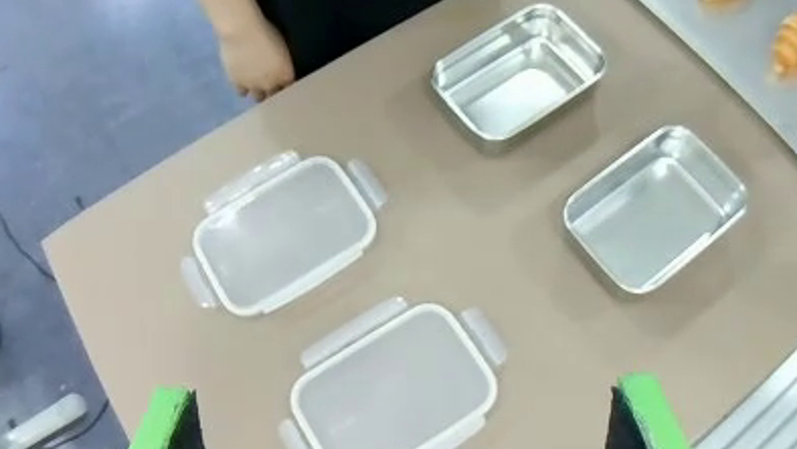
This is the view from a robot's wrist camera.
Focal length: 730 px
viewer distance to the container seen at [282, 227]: 79.2 cm
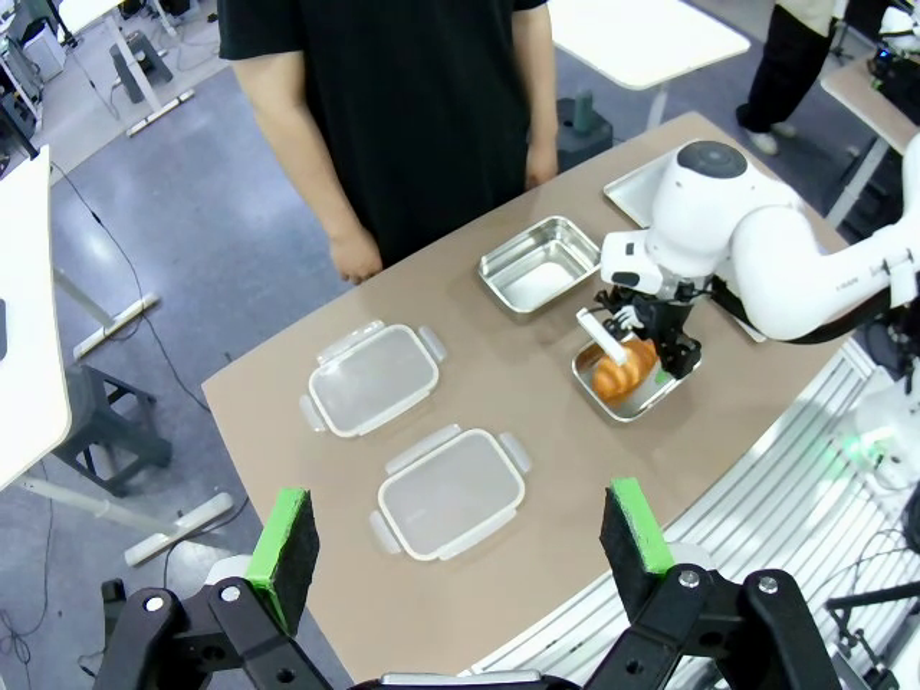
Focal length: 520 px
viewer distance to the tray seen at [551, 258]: 87.9 cm
